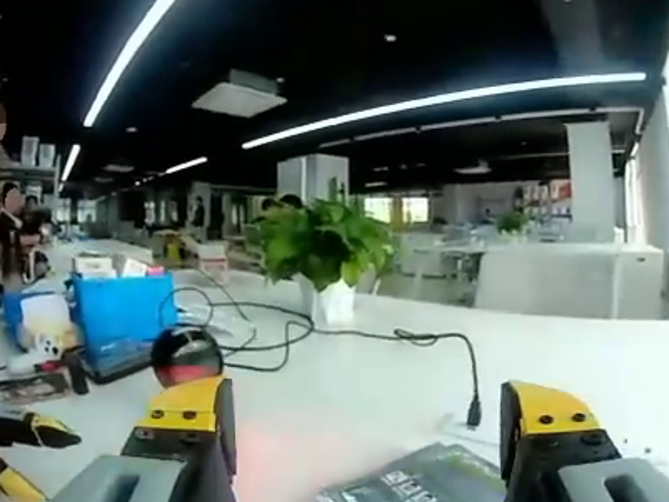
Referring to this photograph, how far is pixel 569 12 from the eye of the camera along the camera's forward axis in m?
1.82

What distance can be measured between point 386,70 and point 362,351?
3.39 meters

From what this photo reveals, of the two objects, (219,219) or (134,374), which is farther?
(219,219)

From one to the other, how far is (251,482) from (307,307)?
0.64m

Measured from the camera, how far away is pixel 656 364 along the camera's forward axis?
0.40 meters

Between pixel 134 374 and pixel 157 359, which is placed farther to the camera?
pixel 134 374

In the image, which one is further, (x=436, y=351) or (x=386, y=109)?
(x=386, y=109)

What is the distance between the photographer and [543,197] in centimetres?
459.3

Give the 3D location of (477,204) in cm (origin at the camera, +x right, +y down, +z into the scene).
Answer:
(214.3, -68.3, 495.9)

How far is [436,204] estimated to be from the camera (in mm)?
5162

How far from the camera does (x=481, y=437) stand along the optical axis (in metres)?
0.36

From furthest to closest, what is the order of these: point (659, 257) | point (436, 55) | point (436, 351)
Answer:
1. point (436, 55)
2. point (659, 257)
3. point (436, 351)

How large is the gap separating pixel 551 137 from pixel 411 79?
2.68 m

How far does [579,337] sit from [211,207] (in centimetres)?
574.8

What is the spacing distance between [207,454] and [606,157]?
5557 millimetres

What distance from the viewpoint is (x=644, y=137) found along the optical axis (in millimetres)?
3483

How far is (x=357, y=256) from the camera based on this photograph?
0.81 m

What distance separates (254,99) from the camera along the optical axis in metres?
3.87

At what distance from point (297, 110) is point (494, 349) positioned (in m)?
4.50

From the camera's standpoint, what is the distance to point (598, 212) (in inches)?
155.48

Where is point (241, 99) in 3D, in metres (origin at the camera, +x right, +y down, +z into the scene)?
(-1.168, -1.777, 3.863)

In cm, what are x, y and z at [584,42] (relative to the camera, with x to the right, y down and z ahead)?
(218.3, -183.4, 214.1)

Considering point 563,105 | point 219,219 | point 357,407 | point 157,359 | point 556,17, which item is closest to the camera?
point 157,359
